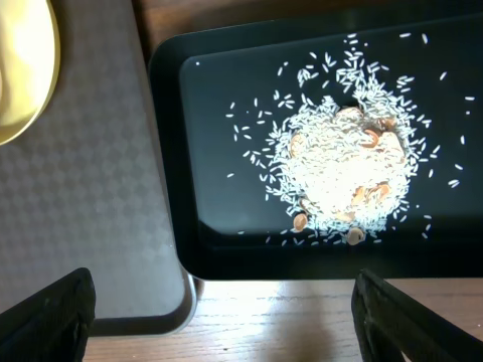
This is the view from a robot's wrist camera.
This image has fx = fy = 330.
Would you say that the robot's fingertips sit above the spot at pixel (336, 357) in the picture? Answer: Yes
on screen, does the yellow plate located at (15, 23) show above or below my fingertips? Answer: Above
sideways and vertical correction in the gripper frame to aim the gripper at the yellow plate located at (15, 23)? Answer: Left: 175 millimetres, up: 78 millimetres
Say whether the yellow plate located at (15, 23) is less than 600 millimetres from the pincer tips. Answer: Yes
